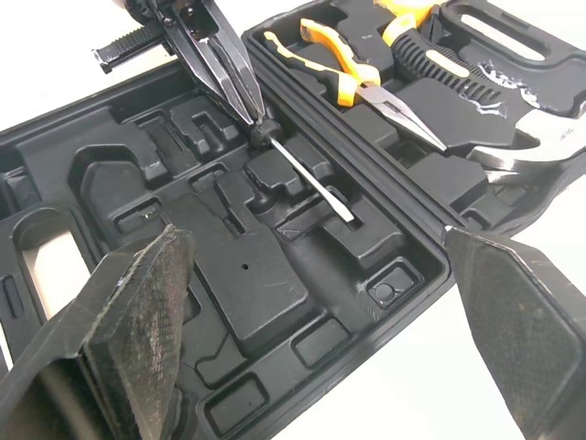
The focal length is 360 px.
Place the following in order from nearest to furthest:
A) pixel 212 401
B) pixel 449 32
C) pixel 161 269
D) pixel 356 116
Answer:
pixel 161 269 < pixel 212 401 < pixel 356 116 < pixel 449 32

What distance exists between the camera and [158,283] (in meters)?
0.073

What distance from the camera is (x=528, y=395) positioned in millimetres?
66

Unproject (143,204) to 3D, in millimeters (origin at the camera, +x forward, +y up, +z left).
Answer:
(208, 10, 86)

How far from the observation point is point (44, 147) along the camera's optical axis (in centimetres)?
22.1

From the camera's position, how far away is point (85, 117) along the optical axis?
233 mm

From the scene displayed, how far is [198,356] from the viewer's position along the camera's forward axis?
6.39 inches

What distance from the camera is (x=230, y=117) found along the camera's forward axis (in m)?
0.231

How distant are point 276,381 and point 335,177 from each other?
0.374 feet

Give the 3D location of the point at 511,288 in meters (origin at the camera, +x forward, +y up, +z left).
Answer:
(0.071, -0.013, -0.043)

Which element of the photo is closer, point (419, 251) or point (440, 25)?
point (419, 251)

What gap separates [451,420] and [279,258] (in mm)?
106

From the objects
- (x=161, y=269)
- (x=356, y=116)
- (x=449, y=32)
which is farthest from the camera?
(x=449, y=32)

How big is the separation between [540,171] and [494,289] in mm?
182

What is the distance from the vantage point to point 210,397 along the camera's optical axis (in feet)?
0.503

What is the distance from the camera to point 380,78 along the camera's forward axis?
254 millimetres

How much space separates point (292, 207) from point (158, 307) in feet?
0.448

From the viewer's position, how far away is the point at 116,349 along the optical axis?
57 mm

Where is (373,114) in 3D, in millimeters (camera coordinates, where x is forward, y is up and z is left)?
(227, 68, -50)

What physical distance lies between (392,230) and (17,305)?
18.3cm

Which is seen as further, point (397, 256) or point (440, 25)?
point (440, 25)

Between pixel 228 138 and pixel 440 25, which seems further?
pixel 440 25

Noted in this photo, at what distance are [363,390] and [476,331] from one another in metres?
0.098
